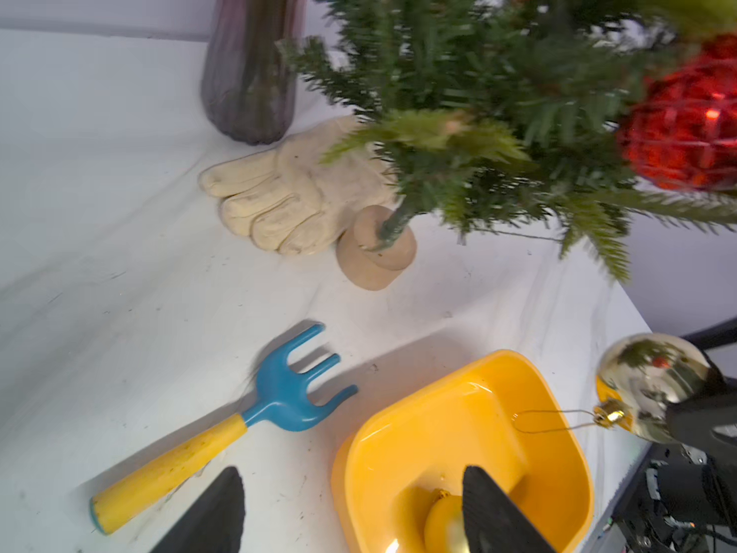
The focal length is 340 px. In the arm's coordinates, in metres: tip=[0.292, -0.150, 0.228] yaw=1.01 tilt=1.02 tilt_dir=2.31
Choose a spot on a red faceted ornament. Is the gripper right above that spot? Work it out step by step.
Red faceted ornament: at (726, 115)
Where the gripper would land: (255, 488)
Error right in the image ≈ 0.099 m
Error up in the image ≈ 0.100 m
Image right, in the arm's axes = (cos(yaw), sin(yaw)) = (cos(1.01), sin(1.01)) = (0.532, 0.847)
Image up, in the arm's axes = (-sin(yaw), cos(yaw)) = (-0.847, 0.532)
Move = error right × image right + error up × image up = 0.099 × (0.532, 0.847) + 0.100 × (-0.847, 0.532) = (-0.032, 0.137) m
Target = tip + move = (0.292, -0.150) + (-0.032, 0.137) = (0.260, -0.013) m
Distance to move = √((-0.032)² + 0.137²) = 0.141 m
Lined up (within 0.02 m)? 0.141 ≥ 0.02, so no
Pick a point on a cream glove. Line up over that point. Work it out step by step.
Cream glove: at (294, 200)
Where the gripper would land: (255, 488)
Error right in the image ≈ 0.004 m
Error up in the image ≈ 0.265 m
Image right, in the arm's axes = (cos(yaw), sin(yaw)) = (cos(1.01), sin(1.01)) = (0.532, 0.847)
Image up, in the arm's axes = (-sin(yaw), cos(yaw)) = (-0.847, 0.532)
Move = error right × image right + error up × image up = 0.004 × (0.532, 0.847) + 0.265 × (-0.847, 0.532) = (-0.222, 0.144) m
Target = tip + move = (0.292, -0.150) + (-0.222, 0.144) = (0.070, -0.006) m
Distance to move = √((-0.222)² + 0.144²) = 0.265 m
Already lined up (within 0.02 m)? 0.265 ≥ 0.02, so no
